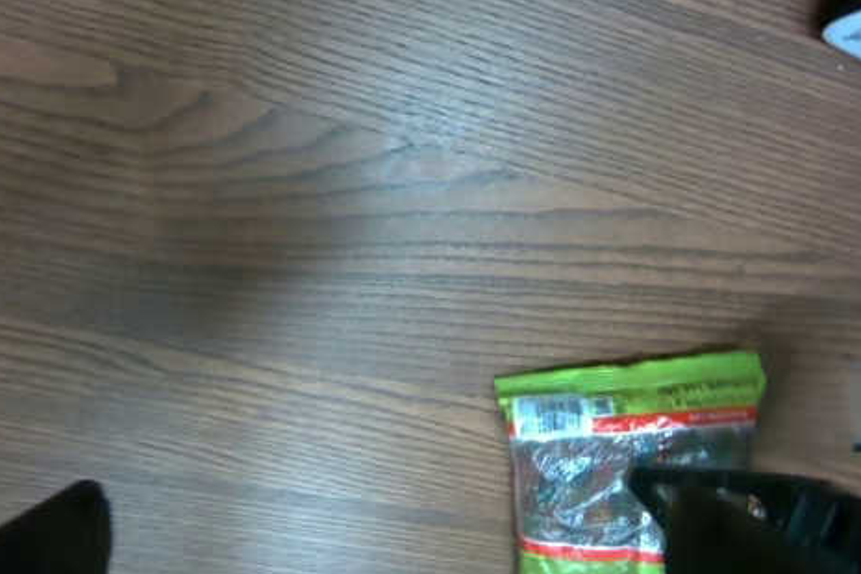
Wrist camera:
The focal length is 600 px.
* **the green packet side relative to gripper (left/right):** right
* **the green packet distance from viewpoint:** 32.6 cm
